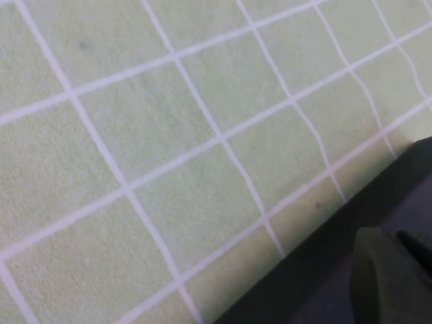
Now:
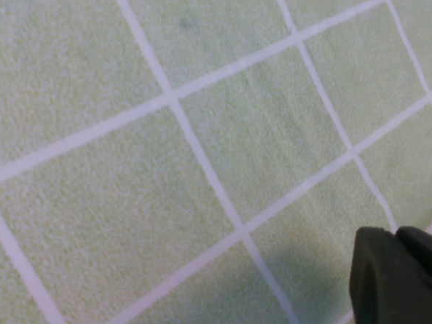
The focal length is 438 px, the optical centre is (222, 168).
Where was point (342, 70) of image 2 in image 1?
[213, 79]
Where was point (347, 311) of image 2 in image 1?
[213, 251]
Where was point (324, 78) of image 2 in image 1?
[197, 85]
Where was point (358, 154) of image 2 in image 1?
[225, 139]
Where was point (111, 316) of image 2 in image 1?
[22, 238]
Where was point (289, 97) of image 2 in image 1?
[168, 97]
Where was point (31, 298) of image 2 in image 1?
out of view
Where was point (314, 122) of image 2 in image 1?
[188, 115]
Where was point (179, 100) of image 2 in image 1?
[78, 96]
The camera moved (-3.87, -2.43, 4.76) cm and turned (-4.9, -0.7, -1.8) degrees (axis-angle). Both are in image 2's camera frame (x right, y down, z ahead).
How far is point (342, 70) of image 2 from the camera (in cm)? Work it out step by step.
Same point in image 1: (213, 79)
Lens distortion: small
Corrected for the turn = (213, 79) rotated by (4.9, 0.7, 1.8) degrees = (222, 39)
Disparity in x = 222 − 342 = -120 px
Pixels from centre = 222 − 222 = 0 px
Depth = (focal length × move right − pixels from centre × move ahead) ÷ disparity = (438 × (-3.87) − 0 × 4.76) ÷ (-120) = (-1695.06 − 0) ÷ (-120) = -1695.06 ÷ (-120) = 14.1 cm
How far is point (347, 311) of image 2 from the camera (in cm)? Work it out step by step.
Same point in image 1: (213, 251)
Lens distortion: small
Corrected for the turn = (213, 251) rotated by (4.9, 0.7, 1.8) degrees = (216, 212)
Disparity in x = 216 − 347 = -131 px
Pixels from centre = 216 − 222 = -6 px
Depth = (focal length × move right − pixels from centre × move ahead) ÷ disparity = (438 × (-3.87) − (-6) × 4.76) ÷ (-131) = (-1695.06 − (-28.56)) ÷ (-131) = -1666.5 ÷ (-131) = 12.7 cm
